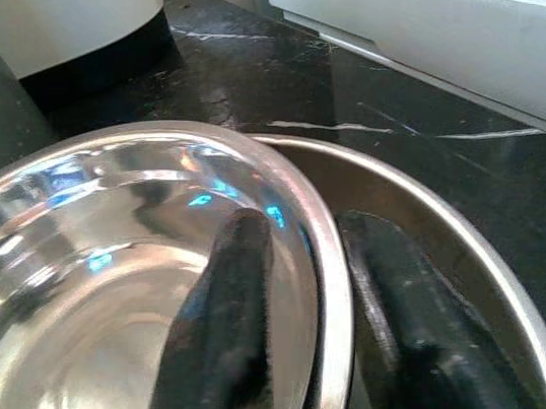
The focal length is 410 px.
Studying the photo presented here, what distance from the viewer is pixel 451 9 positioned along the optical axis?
0.234 metres

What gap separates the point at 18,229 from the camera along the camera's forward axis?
5.55 inches

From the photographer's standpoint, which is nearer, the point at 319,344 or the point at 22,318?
the point at 319,344

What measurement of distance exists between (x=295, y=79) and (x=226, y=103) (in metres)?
0.046

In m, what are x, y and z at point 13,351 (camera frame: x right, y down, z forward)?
(-0.088, 0.050, 0.133)

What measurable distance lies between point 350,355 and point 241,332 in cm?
2.1

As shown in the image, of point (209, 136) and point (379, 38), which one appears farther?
point (379, 38)

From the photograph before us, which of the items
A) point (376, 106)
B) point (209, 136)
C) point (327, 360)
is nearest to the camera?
point (327, 360)

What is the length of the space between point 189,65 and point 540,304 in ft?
0.882

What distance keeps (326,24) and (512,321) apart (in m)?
0.309

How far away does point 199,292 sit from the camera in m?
0.068

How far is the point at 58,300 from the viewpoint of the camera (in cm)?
14.4

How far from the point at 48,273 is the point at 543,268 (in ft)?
0.568

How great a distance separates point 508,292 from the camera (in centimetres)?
9.9

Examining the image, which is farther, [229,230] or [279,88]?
[279,88]

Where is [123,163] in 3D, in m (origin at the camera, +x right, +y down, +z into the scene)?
(-0.052, -0.014, 0.138)

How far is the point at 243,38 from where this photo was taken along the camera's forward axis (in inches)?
12.58

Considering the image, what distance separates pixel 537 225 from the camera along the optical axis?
14.6 centimetres

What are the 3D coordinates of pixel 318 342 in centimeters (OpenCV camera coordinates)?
(0.8, 2.5, 7.3)

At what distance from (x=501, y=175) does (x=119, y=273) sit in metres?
0.156

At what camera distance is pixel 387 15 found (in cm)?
27.8

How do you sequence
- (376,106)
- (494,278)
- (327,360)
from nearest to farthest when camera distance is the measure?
(327,360), (494,278), (376,106)

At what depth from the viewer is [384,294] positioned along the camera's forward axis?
69 mm
